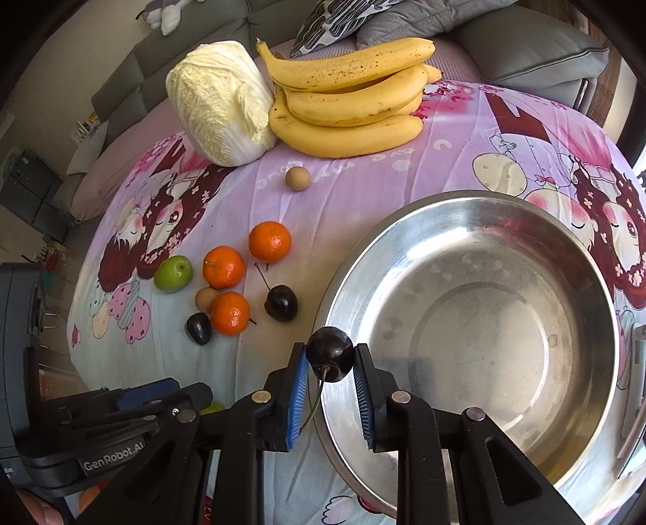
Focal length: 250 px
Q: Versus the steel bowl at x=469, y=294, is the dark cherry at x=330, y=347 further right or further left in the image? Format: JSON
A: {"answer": "left"}
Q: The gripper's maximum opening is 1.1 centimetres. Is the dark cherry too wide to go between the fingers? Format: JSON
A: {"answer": true}
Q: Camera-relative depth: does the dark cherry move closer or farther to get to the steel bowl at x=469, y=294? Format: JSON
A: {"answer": "farther"}
